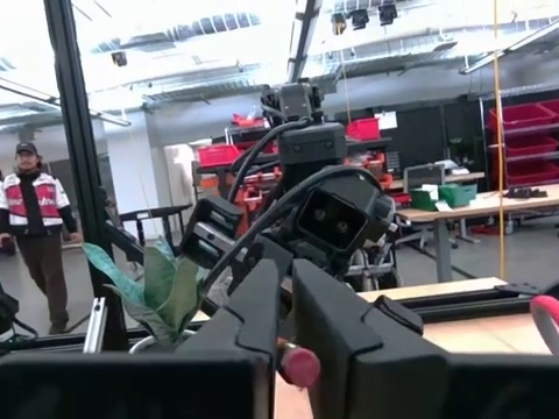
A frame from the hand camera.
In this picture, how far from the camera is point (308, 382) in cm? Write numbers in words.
eight centimetres
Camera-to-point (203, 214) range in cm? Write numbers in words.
twenty-nine centimetres
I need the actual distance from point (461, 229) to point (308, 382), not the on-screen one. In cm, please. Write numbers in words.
four hundred sixty-two centimetres
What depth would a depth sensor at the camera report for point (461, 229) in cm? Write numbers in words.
four hundred twenty-six centimetres
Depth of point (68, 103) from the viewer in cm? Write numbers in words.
fifty-eight centimetres
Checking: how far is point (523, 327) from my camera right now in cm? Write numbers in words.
fifty-nine centimetres
